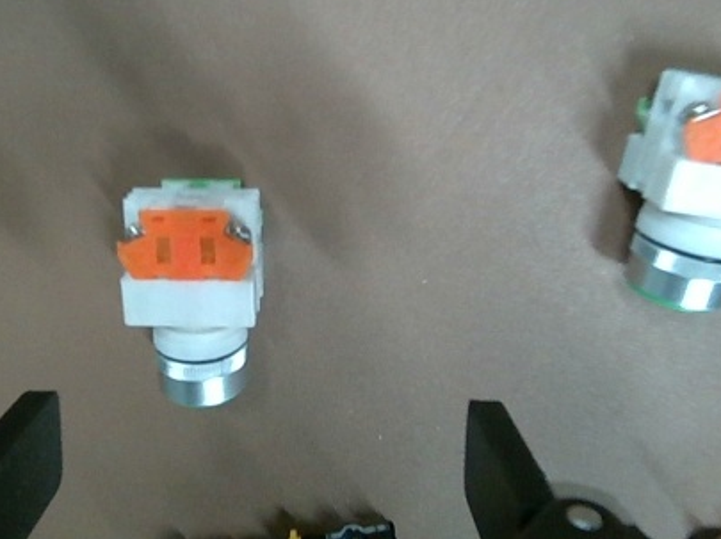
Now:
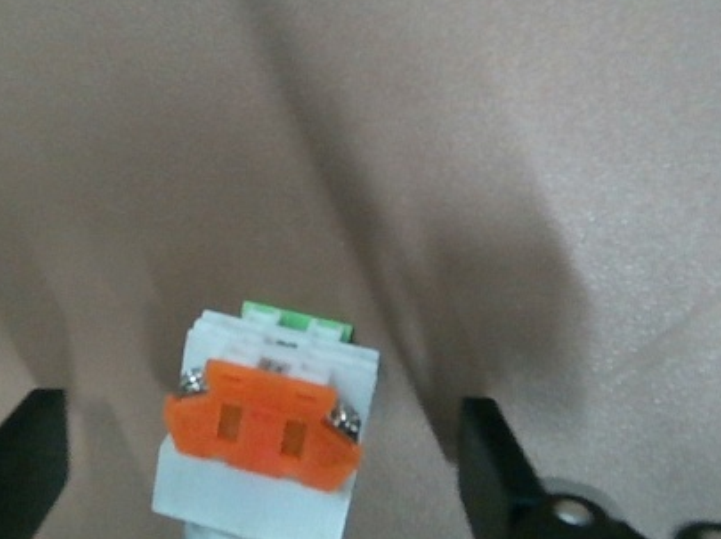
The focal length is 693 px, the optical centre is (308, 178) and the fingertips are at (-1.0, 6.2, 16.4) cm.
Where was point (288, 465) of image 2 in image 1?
[208, 269]
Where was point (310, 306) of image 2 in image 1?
[208, 173]
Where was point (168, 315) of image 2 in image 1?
[111, 204]
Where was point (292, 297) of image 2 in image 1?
[195, 170]
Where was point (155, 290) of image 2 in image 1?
[97, 187]
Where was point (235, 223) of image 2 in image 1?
[143, 125]
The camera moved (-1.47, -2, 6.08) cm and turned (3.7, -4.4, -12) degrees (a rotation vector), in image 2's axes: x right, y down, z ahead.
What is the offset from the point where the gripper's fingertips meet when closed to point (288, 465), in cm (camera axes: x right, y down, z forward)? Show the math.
Match in image 1: (208, 269)
Lens distortion: small
Corrected for the turn = (208, 269) rotated by (-3.7, 4.4, 12) degrees = (239, 296)
Disparity in y = 296 - 465 = -169 px
Pixels from centre = 296 - 178 = 118 px
Depth = (focal length * move down - pixels from centre * move ahead) / disparity = (693 * (-2) - 118 * 6.08) / (-169) = (-1386 - 717.44) / (-169) = -2103.44 / (-169) = 12.4 cm
Right of the camera = (x - centre x) * depth / focal length = (288 - 308) * 12.4 / 693 = -0.4 cm
Down from the camera = (y - centre y) * depth / focal length = (465 - 178) * 12.4 / 693 = 5.1 cm
Offset = (right, down, depth) - fingertips = (-0.4, 5.1, 12.4) - (-1.0, 6.2, 16.4) = (0.6, -1.1, -4.0) cm
If I closed now, would that point be between the fingertips? maybe
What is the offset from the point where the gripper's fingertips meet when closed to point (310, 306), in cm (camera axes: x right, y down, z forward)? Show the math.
Match in image 1: (208, 173)
Lens distortion: small
Corrected for the turn = (208, 173) rotated by (-3.7, 4.4, 12) degrees = (260, 202)
Disparity in y = 202 - 306 = -104 px
Pixels from centre = 202 - 178 = 24 px
Depth = (focal length * move down - pixels from centre * move ahead) / disparity = (693 * (-2) - 24 * 6.08) / (-104) = (-1386 - 145.92) / (-104) = -1531.92 / (-104) = 14.7 cm
Right of the camera = (x - centre x) * depth / focal length = (310 - 308) * 14.7 / 693 = 0.0 cm
Down from the camera = (y - centre y) * depth / focal length = (306 - 178) * 14.7 / 693 = 2.7 cm
Offset = (right, down, depth) - fingertips = (0.0, 2.7, 14.7) - (-1.0, 6.2, 16.4) = (1.0, -3.5, -1.7) cm
If I closed now, would that point be between the fingertips? no
